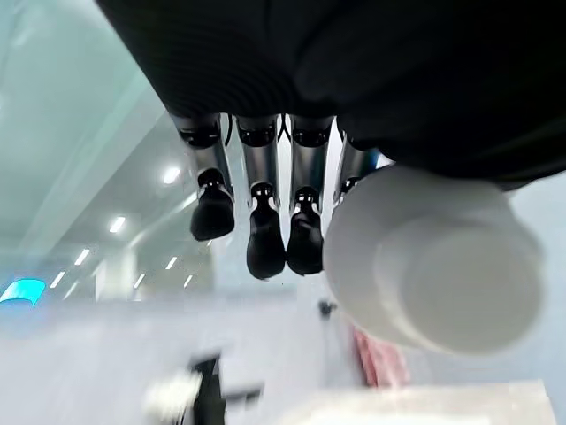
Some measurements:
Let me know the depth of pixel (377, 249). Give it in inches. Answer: ~2.8 inches.
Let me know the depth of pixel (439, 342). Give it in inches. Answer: ~2.5 inches.
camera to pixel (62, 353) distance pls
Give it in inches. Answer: ~16.0 inches.
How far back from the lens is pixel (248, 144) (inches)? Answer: ~4.9 inches.
